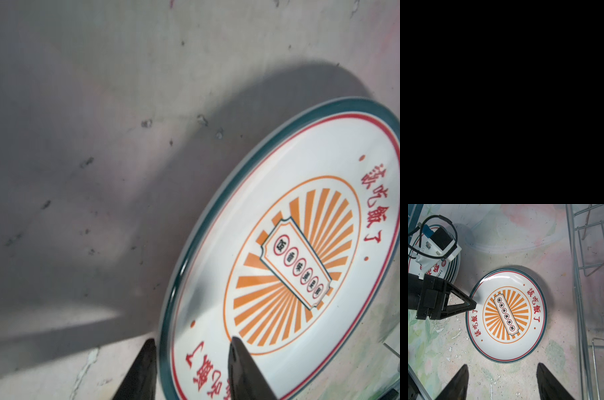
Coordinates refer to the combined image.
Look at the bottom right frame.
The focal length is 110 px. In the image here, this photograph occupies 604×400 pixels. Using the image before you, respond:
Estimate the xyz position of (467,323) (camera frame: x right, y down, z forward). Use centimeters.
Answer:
(-8.9, 4.6, 24.6)

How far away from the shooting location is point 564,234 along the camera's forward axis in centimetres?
22.0

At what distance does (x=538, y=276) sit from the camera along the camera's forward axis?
0.746 feet

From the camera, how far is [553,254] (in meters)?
0.22

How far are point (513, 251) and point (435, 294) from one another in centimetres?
18.3

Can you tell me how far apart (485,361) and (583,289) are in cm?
23.7

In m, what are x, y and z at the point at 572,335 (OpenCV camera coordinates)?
(0.113, 0.053, 0.190)

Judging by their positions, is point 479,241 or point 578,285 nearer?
point 578,285

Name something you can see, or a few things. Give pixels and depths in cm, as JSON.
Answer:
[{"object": "dish rack", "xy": [579, 305], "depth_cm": 19.3}, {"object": "orange sunburst", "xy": [506, 314], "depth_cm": 23.3}]

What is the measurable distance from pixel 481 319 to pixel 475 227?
244 mm

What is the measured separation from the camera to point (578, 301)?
19.5 cm

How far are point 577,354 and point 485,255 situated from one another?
0.28m

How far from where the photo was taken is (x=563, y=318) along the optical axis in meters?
0.20

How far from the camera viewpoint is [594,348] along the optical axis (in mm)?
177

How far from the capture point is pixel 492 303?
24.5cm

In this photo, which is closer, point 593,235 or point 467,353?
point 593,235

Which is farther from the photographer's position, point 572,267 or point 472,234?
point 472,234

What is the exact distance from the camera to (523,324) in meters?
0.22
